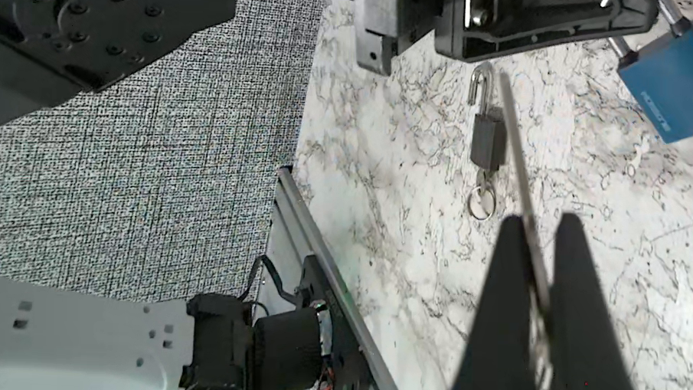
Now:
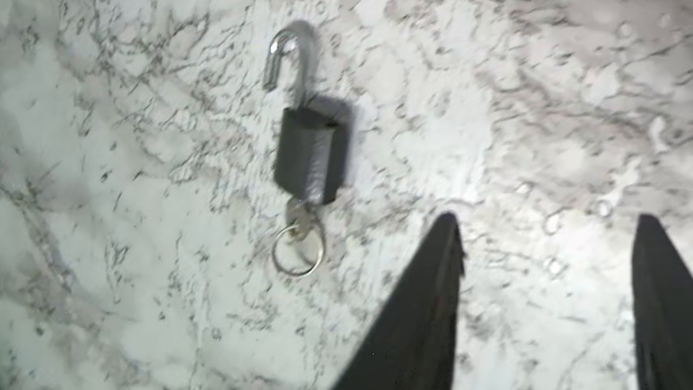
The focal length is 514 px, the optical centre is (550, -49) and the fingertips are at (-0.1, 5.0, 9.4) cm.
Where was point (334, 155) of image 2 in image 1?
[497, 141]
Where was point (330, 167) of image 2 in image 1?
[494, 148]
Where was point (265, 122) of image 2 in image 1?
[469, 125]
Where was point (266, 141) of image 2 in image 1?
[469, 137]
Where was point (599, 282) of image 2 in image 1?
[630, 221]
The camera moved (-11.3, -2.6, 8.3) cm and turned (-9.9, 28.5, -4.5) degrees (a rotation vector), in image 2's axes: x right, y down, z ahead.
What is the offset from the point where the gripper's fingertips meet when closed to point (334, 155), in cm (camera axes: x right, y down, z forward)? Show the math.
Match in image 1: (497, 141)
Lens distortion: small
Corrected for the turn = (497, 141) rotated by (9.9, -28.5, 4.5) degrees = (194, 55)
Parallax in x = 194 - 334 = -140 px
Pixels from centre = 194 - 550 = -356 px
Depth = (focal length * move right - pixels from centre * move ahead) / parallax = (514 * (-11.3) - (-356) * 8.3) / (-140) = (-5808.2 - (-2954.8)) / (-140) = -2853.4 / (-140) = 20.4 cm
Right of the camera: about -8.6 cm
Down from the camera: about 7.6 cm
From the fingertips = (right, down, depth) - fingertips = (-8.6, 7.6, 20.4) - (-0.1, 5.0, 9.4) = (-8.5, 2.6, 11.0) cm
Between the fingers? no
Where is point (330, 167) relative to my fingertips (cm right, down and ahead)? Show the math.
Match in image 1: (494, 148)
Lens distortion: small
Corrected for the turn = (494, 148) rotated by (9.9, -28.5, 4.5) degrees = (190, 63)
Parallax in x = 190 - 330 = -140 px
Pixels from centre = 190 - 550 = -360 px
Depth = (focal length * move right - pixels from centre * move ahead) / parallax = (514 * (-11.3) - (-360) * 8.3) / (-140) = (-5808.2 - (-2988)) / (-140) = -2820.2 / (-140) = 20.1 cm
Right of the camera: about -8.6 cm
Down from the camera: about 7.9 cm
From the fingertips = (right, down, depth) - fingertips = (-8.6, 7.9, 20.1) - (-0.1, 5.0, 9.4) = (-8.5, 2.9, 10.7) cm
Between the fingers? no
